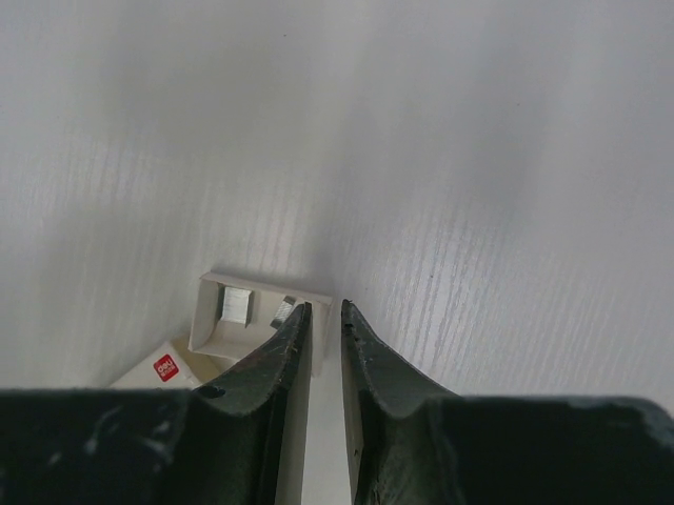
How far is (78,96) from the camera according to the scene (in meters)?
0.161

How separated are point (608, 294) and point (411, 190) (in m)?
0.092

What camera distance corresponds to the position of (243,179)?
164mm

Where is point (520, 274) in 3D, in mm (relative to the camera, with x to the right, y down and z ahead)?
(75, 7, 167)

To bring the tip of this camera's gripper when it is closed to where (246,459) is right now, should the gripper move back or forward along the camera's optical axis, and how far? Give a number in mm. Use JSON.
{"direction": "back", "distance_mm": 99}

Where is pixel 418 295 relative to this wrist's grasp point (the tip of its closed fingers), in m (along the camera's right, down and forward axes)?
(0.037, -0.004, 0.020)

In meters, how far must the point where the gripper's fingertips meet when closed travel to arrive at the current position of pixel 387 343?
0.037

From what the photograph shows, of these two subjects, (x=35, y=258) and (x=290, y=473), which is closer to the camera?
(x=290, y=473)

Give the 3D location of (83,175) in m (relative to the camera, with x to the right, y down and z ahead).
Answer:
(-0.102, -0.033, 0.165)

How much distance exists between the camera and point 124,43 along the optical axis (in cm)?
15.8

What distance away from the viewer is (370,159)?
0.162 metres

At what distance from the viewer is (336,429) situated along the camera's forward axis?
0.582 feet

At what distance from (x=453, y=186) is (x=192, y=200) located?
0.104 metres

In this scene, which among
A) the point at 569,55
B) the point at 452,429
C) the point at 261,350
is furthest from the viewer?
the point at 569,55

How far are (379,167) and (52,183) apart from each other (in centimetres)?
13.2

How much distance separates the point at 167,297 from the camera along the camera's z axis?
0.171 metres

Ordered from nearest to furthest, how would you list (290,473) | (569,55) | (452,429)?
(452,429) < (290,473) < (569,55)

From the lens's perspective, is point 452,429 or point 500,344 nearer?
point 452,429

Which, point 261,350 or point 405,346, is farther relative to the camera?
point 405,346

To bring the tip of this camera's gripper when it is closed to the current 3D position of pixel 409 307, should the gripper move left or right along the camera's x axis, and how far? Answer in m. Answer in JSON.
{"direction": "right", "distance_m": 0.033}

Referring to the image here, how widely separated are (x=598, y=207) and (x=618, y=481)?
0.161 metres

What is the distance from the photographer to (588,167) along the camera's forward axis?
0.161 m

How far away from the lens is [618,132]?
0.159m

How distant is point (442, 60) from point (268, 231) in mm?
95

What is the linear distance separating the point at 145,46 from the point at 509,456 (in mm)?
181

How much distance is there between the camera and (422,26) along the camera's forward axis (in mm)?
155

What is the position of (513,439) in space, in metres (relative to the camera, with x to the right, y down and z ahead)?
(0.014, 0.014, 0.032)
